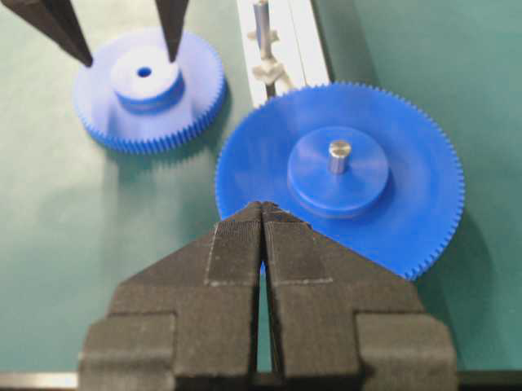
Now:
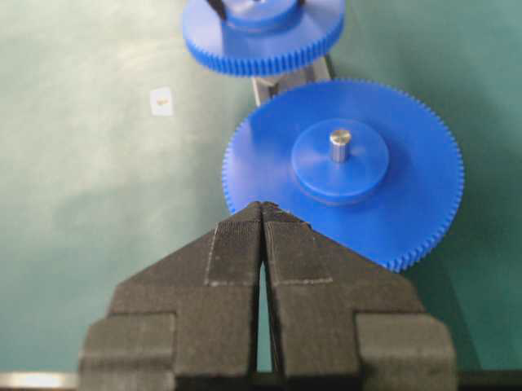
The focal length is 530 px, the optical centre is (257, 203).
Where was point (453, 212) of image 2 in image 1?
[451, 231]
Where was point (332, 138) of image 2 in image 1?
[331, 149]
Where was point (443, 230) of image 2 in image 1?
[441, 249]
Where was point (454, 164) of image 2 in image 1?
[454, 179]
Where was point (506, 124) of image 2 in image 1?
[506, 135]
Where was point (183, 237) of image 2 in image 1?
[171, 241]
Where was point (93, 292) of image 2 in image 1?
[76, 295]
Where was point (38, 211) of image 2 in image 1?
[20, 207]
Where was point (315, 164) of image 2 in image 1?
[312, 175]
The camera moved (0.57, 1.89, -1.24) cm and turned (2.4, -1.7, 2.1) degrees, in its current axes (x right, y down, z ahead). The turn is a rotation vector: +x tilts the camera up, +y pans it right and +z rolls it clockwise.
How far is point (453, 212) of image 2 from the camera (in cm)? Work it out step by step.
In image 1: (451, 231)
Lens distortion: small
With the camera's turn undone = (451, 231) rotated by (-2.4, 1.7, -2.1) degrees = (471, 246)
Disparity in y = 246 - 212 = 34 px
Pixels from centre = 246 - 203 = 43 px
Depth = (focal length × move down - pixels from centre × move ahead) / disparity = (530 × 1.89 - 43 × (-1.24)) / 34 = (1001.7 - (-53.32)) / 34 = 1055.02 / 34 = 31.0 cm
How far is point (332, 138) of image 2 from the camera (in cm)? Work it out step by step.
In image 1: (331, 149)
Lens distortion: small
With the camera's turn undone = (331, 149) rotated by (-2.4, 1.7, -2.1) degrees = (345, 168)
Disparity in y = 168 - 138 = 30 px
Pixels from centre = 168 - 203 = -35 px
Depth = (focal length × move down - pixels from centre × move ahead) / disparity = (530 × 1.89 - (-35) × (-1.24)) / 30 = (1001.7 - 43.4) / 30 = 958.3 / 30 = 31.9 cm
